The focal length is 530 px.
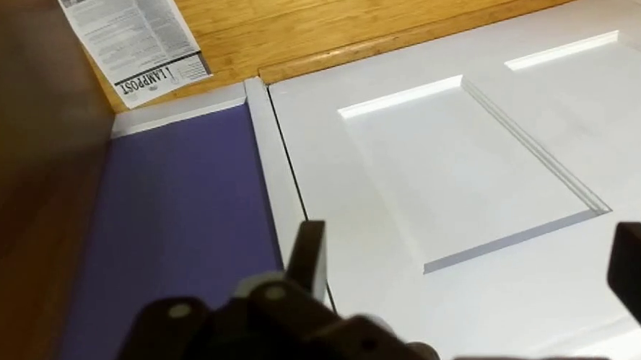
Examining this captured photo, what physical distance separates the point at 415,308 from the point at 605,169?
15.19 inches

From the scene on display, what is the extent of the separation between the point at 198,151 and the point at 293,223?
349mm

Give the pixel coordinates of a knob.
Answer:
(424,353)

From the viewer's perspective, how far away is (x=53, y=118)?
0.92m

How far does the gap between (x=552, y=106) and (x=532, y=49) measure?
255 millimetres

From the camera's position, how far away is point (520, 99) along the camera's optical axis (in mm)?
998

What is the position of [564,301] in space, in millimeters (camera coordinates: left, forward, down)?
(-289, 606, 145)

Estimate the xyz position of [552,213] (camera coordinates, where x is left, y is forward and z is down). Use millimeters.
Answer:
(-331, 731, 48)

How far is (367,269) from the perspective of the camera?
720 millimetres

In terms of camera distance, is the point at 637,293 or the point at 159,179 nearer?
the point at 637,293

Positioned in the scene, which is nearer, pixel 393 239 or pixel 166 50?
pixel 393 239

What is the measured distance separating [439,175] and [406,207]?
93mm

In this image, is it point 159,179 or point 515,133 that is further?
point 159,179

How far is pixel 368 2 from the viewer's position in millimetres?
1228

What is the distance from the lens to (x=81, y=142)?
101.2 cm

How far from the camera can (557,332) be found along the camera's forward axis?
1.887 feet

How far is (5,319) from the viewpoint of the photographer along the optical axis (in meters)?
0.62

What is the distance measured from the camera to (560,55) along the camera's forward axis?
3.696ft
